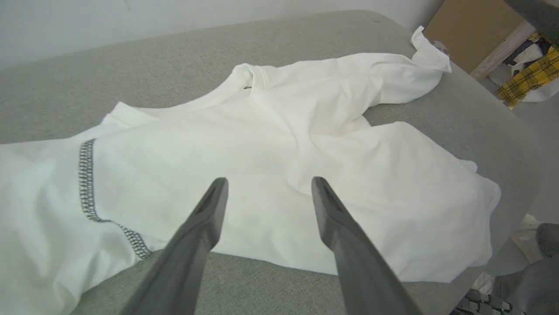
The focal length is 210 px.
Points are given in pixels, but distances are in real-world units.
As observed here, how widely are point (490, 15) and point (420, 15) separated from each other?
22.8 cm

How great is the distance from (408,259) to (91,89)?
34.6cm

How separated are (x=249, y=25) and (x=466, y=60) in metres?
0.854

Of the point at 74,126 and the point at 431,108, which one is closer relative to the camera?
the point at 74,126

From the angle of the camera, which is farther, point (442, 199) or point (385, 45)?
point (385, 45)

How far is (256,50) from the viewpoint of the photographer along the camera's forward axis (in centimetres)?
31.9

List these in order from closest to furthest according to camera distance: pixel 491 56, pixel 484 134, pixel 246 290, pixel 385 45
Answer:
pixel 246 290 < pixel 484 134 < pixel 385 45 < pixel 491 56

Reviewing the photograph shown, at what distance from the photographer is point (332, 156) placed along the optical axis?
0.188m

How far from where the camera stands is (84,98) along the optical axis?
0.220m

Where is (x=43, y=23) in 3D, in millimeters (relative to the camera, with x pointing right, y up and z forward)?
(-389, 214, 330)

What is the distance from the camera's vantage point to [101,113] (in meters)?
0.210

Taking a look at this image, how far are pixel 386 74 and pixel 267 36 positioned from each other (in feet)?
0.635

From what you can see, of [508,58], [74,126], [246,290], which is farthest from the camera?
[508,58]

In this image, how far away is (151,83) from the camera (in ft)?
0.804

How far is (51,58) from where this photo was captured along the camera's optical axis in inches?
10.25

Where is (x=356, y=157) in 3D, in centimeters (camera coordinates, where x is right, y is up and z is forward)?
(6.7, -0.4, 18.7)

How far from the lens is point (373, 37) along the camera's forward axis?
0.421m

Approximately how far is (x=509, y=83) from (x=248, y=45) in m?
1.481

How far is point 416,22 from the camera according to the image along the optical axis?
0.852 meters

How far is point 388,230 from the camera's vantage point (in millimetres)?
162

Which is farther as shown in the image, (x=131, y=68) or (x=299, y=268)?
(x=131, y=68)

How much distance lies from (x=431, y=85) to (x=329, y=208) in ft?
1.079

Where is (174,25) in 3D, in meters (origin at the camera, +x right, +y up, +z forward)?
(-0.215, 0.262, 0.439)
